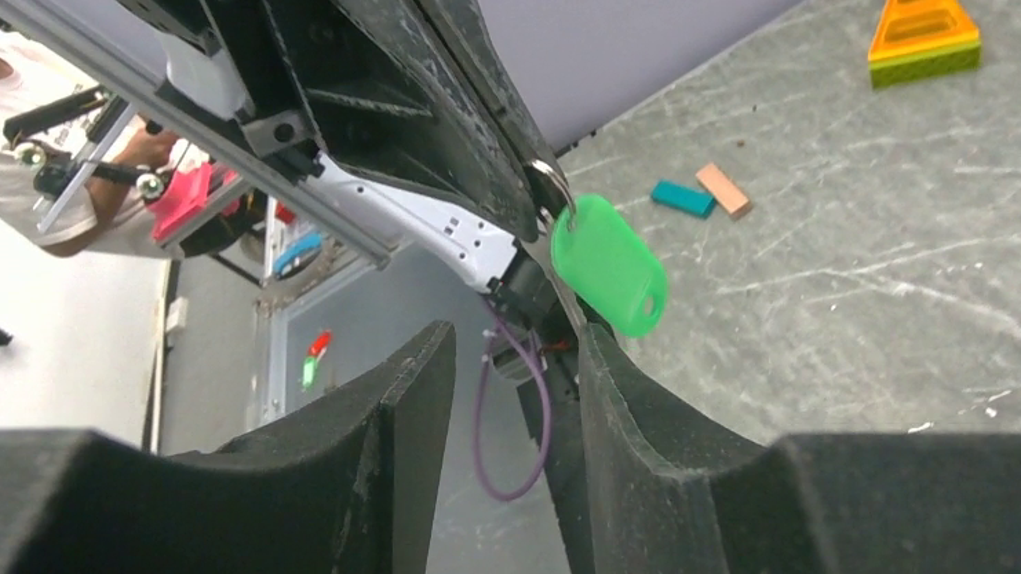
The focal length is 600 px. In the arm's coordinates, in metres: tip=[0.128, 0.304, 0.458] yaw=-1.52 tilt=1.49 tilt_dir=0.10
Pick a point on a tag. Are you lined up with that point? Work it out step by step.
Tag: pixel (609, 269)
Spot straight below the gripper: (819, 561)
Error right in the picture ≈ 0.028 m (as if seen from straight overhead; perspective puts the point's pixel left of the landing spot)
Error up in the picture ≈ 0.008 m
Picture right, in the arm's axes = (cos(yaw), sin(yaw)) = (cos(-1.52), sin(-1.52)) = (0.051, -0.999)
Picture up, in the arm's axes = (-sin(yaw), cos(yaw)) = (0.999, 0.051)
Move = error right × picture right + error up × picture up = 0.028 × (0.051, -0.999) + 0.008 × (0.999, 0.051) = (0.009, -0.028) m
Goal = tip + move = (0.128, 0.304) + (0.009, -0.028) = (0.137, 0.276) m
Distance to move = √(0.009² + (-0.028)²) = 0.029 m
Lined up (within 0.02 m)? 0.029 ≥ 0.02, so no
